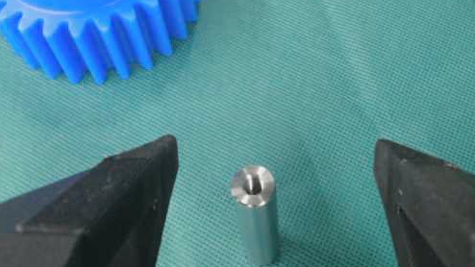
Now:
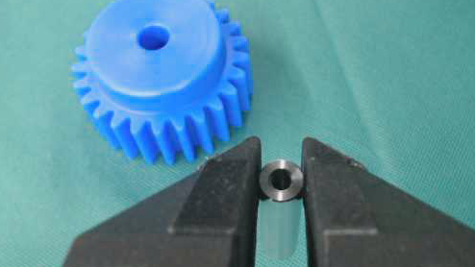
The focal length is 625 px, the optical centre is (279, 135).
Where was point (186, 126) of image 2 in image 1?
[112, 27]
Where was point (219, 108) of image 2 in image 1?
[154, 4]
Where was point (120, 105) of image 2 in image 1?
[30, 3]
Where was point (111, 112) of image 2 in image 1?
[19, 13]
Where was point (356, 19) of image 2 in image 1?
out of view
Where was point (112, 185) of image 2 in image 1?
[28, 110]
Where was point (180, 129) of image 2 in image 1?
[105, 30]
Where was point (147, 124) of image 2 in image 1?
[64, 25]
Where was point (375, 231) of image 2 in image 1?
on the gripper
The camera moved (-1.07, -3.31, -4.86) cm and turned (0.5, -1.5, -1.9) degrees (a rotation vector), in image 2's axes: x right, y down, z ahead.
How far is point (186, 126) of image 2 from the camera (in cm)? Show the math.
In image 1: (112, 27)
Lens distortion: small
Without the rotation = (112, 27) rotated by (-0.5, 1.5, 1.9) degrees = (133, 28)
Parallax in y = 28 - 126 = -98 px
Pixels from centre = 28 - 135 = -107 px
Depth = (focal length * move down - pixels from centre * move ahead) / parallax = (625 * (-3.31) - (-107) * (-4.86)) / (-98) = (-2068.75 - 520.02) / (-98) = -2588.77 / (-98) = 26.4 cm
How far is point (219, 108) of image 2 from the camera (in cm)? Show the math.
In image 1: (154, 4)
Lens distortion: small
Without the rotation = (154, 4) rotated by (-0.5, 1.5, 1.9) degrees = (175, 7)
Parallax in y = 7 - 108 = -101 px
Pixels from centre = 7 - 135 = -128 px
Depth = (focal length * move down - pixels from centre * move ahead) / parallax = (625 * (-3.31) - (-128) * (-4.86)) / (-101) = (-2068.75 - 622.08) / (-101) = -2690.83 / (-101) = 26.6 cm
